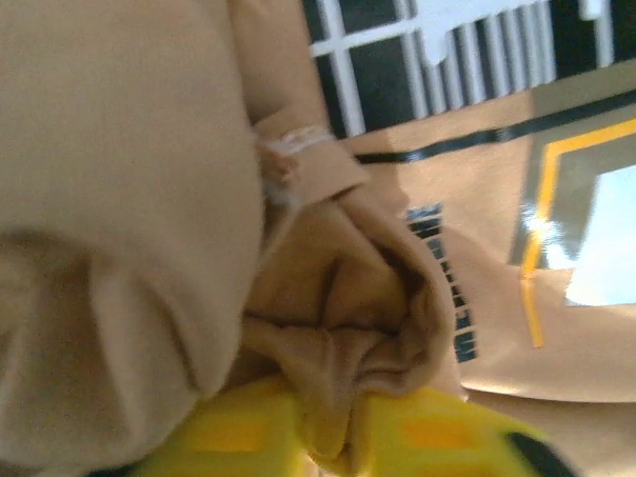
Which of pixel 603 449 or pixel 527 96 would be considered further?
pixel 603 449

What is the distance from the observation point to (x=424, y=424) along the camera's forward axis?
7.0 cm

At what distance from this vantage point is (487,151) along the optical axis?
8.9 cm

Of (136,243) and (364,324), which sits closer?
(136,243)

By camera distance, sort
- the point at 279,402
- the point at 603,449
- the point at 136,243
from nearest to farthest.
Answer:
1. the point at 136,243
2. the point at 279,402
3. the point at 603,449

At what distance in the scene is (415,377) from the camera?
79 millimetres

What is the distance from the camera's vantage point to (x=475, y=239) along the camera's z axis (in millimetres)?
100

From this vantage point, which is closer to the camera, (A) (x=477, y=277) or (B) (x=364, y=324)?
(B) (x=364, y=324)

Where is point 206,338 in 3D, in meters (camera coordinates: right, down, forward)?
(-0.016, 0.014, 0.060)

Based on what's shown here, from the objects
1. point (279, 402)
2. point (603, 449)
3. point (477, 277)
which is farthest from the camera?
point (603, 449)

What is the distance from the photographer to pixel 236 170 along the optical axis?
2.48 inches

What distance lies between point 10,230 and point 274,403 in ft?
0.159

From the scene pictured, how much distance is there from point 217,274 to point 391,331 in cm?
4.3

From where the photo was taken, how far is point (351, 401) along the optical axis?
8.0 centimetres

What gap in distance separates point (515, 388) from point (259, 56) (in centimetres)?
11.6

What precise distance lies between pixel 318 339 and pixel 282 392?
0.040ft

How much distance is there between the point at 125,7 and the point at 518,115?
0.246 feet

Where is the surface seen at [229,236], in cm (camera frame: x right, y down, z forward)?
(-1.3, 0.0, 6.3)

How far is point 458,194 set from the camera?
93 mm

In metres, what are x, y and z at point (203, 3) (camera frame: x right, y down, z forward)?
(-0.018, -0.036, 0.063)

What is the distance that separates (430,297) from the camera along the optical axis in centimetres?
8.2

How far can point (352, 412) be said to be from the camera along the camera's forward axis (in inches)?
3.17
